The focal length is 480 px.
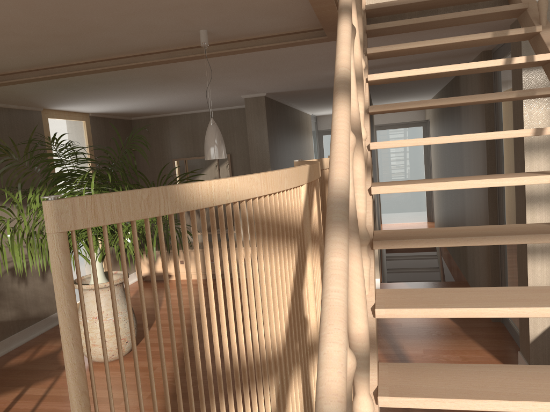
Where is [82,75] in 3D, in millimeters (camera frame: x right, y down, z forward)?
(-1475, -1001, 3659)

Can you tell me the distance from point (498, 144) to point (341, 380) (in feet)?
12.9

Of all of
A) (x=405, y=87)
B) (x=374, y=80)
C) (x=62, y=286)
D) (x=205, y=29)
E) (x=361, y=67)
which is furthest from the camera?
(x=405, y=87)

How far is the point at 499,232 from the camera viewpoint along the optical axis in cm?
160

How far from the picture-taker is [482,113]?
13.8ft

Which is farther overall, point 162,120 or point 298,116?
point 298,116

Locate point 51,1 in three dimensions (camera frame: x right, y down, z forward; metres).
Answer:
(-1.05, -0.96, 2.24)

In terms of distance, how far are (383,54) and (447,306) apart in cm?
166

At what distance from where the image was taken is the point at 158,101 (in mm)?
5559

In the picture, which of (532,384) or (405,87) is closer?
(532,384)

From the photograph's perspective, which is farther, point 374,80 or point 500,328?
point 500,328

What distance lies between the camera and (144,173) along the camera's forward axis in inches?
286

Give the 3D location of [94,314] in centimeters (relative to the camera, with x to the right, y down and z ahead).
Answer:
(-153, 91, 402)

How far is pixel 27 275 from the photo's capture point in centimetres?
495

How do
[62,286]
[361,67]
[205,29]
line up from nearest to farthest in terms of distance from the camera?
1. [62,286]
2. [361,67]
3. [205,29]

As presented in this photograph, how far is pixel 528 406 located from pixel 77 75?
11.8ft

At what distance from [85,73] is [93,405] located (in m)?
2.44

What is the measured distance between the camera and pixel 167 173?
7.18 metres

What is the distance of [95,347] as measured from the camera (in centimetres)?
401

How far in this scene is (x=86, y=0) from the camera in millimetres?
2253

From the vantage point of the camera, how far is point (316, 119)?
10.1 meters

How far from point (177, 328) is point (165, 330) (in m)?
0.12

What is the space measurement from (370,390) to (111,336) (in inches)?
126
